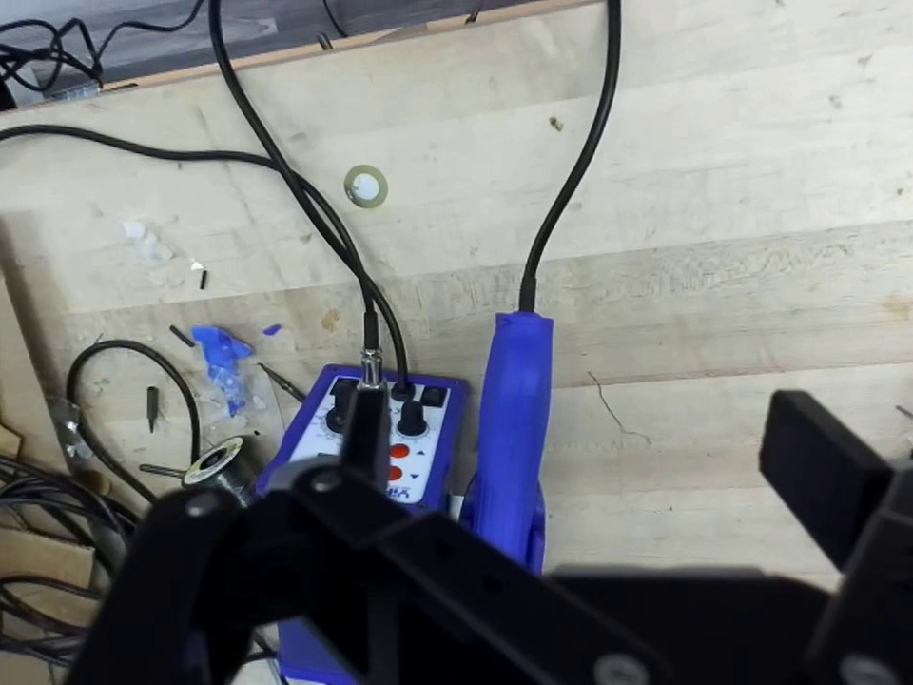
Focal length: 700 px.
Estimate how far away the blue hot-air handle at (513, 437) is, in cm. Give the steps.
Real span: about 3.5 cm
Opposite edges: (480, 435), (544, 439)
Span in pixels = sqrt((544 - 480)^2 + (439 - 435)^2) = 64 px
Depth = focal length * real span / span in pixels = 700 * 3.5 / 64 = 38.3 cm
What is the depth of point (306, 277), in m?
0.46
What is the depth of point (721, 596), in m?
0.09
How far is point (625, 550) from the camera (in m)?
0.53
